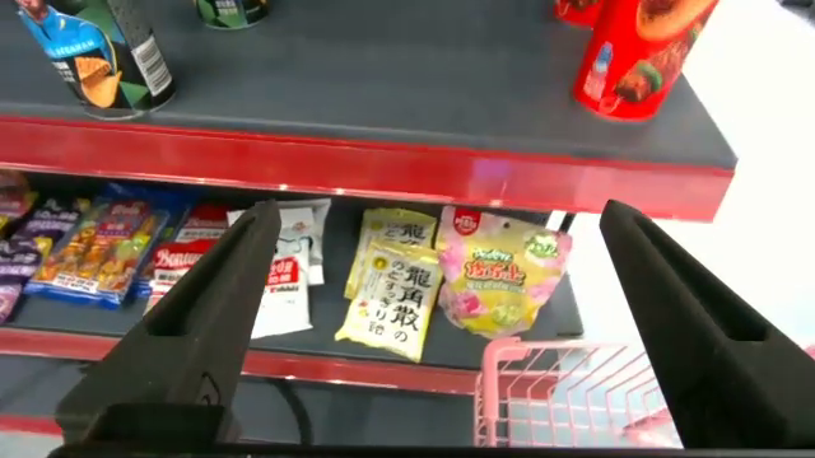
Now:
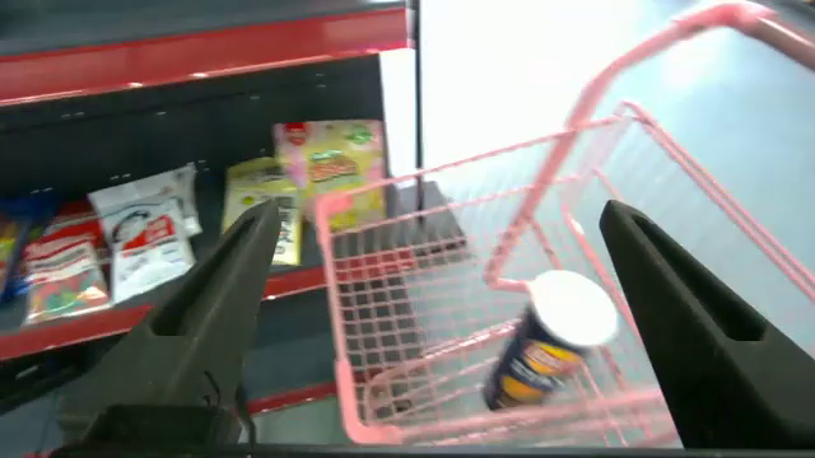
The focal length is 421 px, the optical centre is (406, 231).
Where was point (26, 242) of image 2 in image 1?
[158, 242]
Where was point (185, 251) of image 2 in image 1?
[304, 305]
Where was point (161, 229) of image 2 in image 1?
[285, 273]
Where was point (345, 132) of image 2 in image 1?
[524, 238]
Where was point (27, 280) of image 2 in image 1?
[150, 286]
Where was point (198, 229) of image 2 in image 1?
[320, 281]
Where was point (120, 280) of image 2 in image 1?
hidden
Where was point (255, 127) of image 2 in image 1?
hidden
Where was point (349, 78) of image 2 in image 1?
hidden
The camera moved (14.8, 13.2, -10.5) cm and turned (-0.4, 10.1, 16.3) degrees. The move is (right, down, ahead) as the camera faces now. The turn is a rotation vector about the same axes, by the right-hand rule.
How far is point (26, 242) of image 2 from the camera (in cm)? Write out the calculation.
Match in image 1: (158, 242)
Lens distortion: small
Corrected for the turn = (158, 242) rotated by (0.4, -10.1, -16.3) degrees = (62, 330)
Shift in y = 330 - 242 = 88 px
Pixels from centre = 330 - 231 = 99 px
Depth = (focal length * move down - pixels from centre * move ahead) / shift = (421 * 13.2 - 99 * (-10.5)) / 88 = (5557.2 - (-1039.5)) / 88 = 6596.7 / 88 = 75.0 cm
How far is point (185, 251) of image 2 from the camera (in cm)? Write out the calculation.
Match in image 1: (304, 305)
Lens distortion: small
Corrected for the turn = (304, 305) rotated by (0.4, -10.1, -16.3) degrees = (249, 344)
Shift in y = 344 - 251 = 93 px
Pixels from centre = 344 - 231 = 113 px
Depth = (focal length * move down - pixels from centre * move ahead) / shift = (421 * 13.2 - 113 * (-10.5)) / 93 = (5557.2 - (-1186.5)) / 93 = 6743.7 / 93 = 72.5 cm
